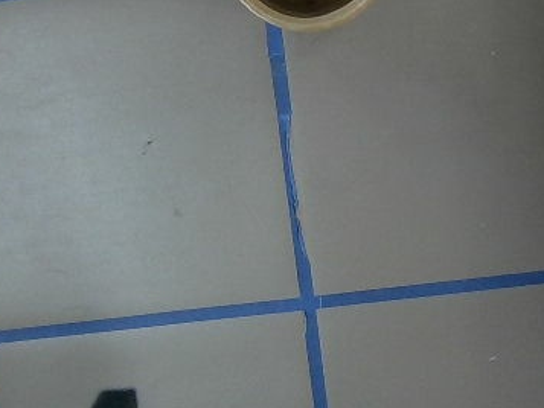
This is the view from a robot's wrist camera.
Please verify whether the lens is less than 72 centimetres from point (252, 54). yep
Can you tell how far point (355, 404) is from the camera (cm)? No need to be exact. ~54 centimetres
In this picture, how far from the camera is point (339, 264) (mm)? ~503 millimetres
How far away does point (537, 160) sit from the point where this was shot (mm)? ~471 millimetres
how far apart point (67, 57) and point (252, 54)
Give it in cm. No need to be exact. ~12 centimetres
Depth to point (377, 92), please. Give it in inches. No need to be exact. ~18 inches
